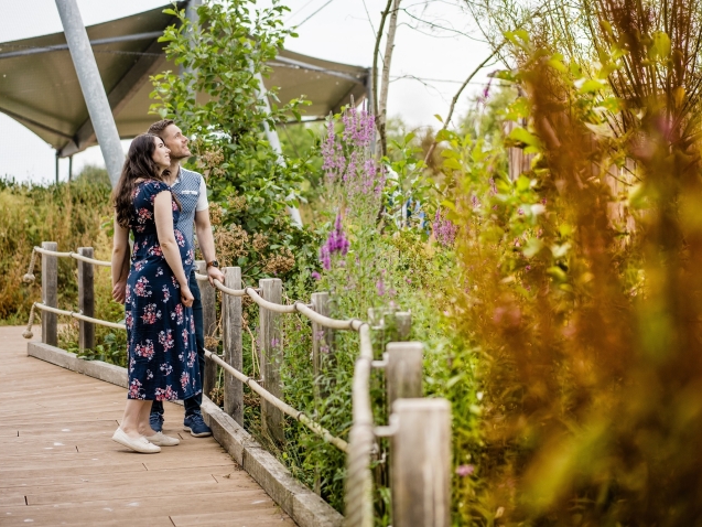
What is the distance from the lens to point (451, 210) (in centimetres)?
277

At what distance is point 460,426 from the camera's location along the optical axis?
241 centimetres

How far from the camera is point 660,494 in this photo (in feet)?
6.41

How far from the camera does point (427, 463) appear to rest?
1.66 m

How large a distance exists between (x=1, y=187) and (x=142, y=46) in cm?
355

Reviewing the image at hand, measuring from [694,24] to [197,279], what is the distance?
9.92ft

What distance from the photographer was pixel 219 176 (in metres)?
6.26

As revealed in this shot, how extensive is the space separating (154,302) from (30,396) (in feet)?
7.10

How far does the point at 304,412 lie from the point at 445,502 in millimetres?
1987

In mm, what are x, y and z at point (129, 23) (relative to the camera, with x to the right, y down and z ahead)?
(-2684, -2904, 10483)

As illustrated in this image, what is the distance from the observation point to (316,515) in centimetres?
308

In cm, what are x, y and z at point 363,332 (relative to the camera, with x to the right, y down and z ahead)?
(4, 21, 261)

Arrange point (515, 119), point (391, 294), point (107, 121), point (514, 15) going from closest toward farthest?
point (515, 119)
point (391, 294)
point (514, 15)
point (107, 121)

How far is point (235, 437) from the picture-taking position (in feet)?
14.1

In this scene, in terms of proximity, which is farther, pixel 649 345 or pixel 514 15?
pixel 514 15

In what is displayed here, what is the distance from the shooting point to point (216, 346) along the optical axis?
5.28m

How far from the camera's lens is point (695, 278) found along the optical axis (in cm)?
201

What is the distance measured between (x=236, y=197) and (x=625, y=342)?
424 centimetres

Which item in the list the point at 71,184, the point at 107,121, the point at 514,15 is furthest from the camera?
the point at 71,184

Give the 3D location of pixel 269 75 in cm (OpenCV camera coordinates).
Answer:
(-62, -143, 660)

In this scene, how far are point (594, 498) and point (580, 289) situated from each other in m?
0.51

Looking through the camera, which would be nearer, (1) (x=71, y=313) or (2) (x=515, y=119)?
(2) (x=515, y=119)

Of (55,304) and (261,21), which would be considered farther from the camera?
(55,304)
